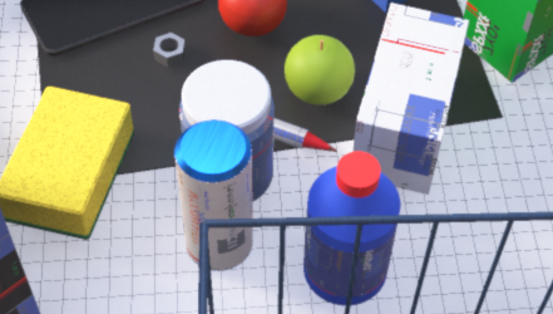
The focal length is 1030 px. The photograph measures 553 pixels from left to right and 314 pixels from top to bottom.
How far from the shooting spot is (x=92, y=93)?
0.91 m

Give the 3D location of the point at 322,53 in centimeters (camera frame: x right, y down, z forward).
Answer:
(3.9, -8.7, 87.0)

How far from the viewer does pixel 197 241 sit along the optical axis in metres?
0.78

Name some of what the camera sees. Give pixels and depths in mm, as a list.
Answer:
- phone (112,1): 964 mm
- sponge (65,162): 822 mm

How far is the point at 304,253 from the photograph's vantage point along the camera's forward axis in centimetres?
80.3

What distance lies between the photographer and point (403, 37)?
33.56 inches

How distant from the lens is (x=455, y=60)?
839mm

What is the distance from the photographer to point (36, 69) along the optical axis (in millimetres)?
931

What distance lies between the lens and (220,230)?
2.504 feet

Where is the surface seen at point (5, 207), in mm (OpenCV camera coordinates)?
(-209, 39, 818)

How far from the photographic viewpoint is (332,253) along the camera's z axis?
74.0cm
